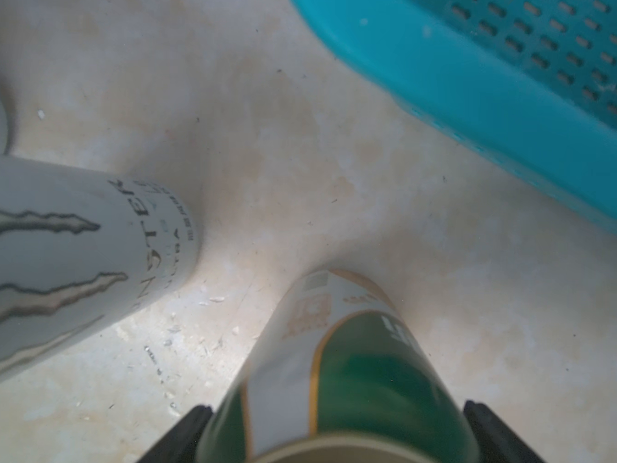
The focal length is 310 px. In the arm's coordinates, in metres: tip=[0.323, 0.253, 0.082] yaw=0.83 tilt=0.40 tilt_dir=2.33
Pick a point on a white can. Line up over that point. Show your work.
White can: pixel (41, 248)
Spot straight below the gripper: (338, 329)
Error right in the image: about -0.070 m
Error up in the image: about 0.048 m
Image right, in the arm's axes = (cos(yaw), sin(yaw)) = (cos(0.83), sin(0.83)) = (0.675, 0.738)
Image up, in the arm's axes = (-sin(yaw), cos(yaw)) = (-0.738, 0.675)
Move = error right * image right + error up * image up = -0.070 * (0.675, 0.738) + 0.048 * (-0.738, 0.675) = (-0.083, -0.019) m
Goal = tip + move = (0.323, 0.253) + (-0.083, -0.019) = (0.240, 0.234) m
Distance to move = sqrt((-0.083)^2 + (-0.019)^2) = 0.085 m
Lined up already (within 0.02 m)? 0.085 >= 0.02, so no
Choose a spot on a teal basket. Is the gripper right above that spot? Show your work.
Teal basket: pixel (509, 39)
Spot straight below the gripper: (338, 329)
Error right in the image: about 0.084 m
Error up in the image: about 0.136 m
Image right, in the arm's axes = (cos(yaw), sin(yaw)) = (cos(0.83), sin(0.83)) = (0.675, 0.738)
Image up, in the arm's axes = (-sin(yaw), cos(yaw)) = (-0.738, 0.675)
Move = error right * image right + error up * image up = 0.084 * (0.675, 0.738) + 0.136 * (-0.738, 0.675) = (-0.044, 0.154) m
Goal = tip + move = (0.323, 0.253) + (-0.044, 0.154) = (0.279, 0.407) m
Distance to move = sqrt((-0.044)^2 + 0.154^2) = 0.160 m
Lined up (within 0.02 m)? 0.160 >= 0.02, so no
